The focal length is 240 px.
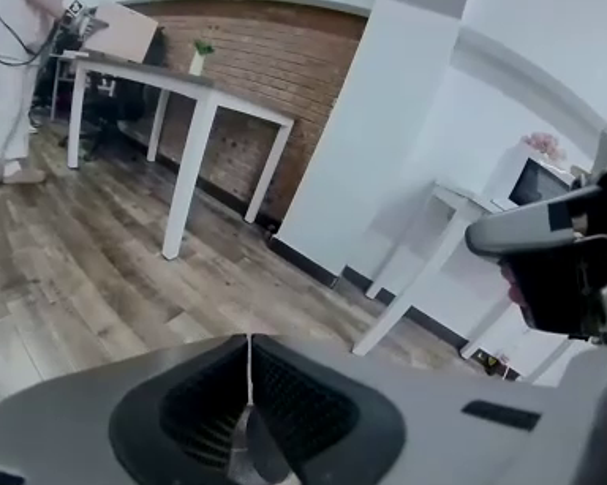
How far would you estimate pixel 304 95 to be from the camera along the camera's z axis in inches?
49.77

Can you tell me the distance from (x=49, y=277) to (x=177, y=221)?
0.53 m

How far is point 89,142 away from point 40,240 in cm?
142.8

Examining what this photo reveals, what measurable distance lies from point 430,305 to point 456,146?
889 millimetres

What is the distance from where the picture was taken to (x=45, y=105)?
1608 mm

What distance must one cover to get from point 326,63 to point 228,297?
134.4 cm

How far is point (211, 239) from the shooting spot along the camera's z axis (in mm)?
1209

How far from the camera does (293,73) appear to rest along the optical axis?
123.7cm

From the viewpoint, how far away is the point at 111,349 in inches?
20.28

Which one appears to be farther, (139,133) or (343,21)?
(139,133)

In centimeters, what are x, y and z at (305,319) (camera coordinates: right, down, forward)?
(1.7, 34.0, 104.5)

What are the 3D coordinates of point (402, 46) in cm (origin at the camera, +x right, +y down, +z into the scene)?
(49.7, -86.5, 88.6)

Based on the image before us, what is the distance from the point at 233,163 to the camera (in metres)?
1.54

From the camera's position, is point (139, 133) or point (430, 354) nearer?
point (430, 354)

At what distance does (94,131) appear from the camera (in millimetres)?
1401

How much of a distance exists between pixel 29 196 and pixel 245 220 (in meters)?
1.32

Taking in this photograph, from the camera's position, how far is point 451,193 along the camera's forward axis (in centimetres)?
87.4

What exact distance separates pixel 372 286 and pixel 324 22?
1565 mm

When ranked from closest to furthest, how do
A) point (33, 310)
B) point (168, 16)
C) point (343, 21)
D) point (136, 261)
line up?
point (33, 310) < point (136, 261) < point (343, 21) < point (168, 16)

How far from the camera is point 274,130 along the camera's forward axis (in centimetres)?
138.3

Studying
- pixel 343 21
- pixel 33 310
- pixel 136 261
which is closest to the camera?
pixel 33 310

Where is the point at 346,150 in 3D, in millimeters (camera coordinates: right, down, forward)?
(220, -436, 1117)

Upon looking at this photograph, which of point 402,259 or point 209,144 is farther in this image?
point 209,144
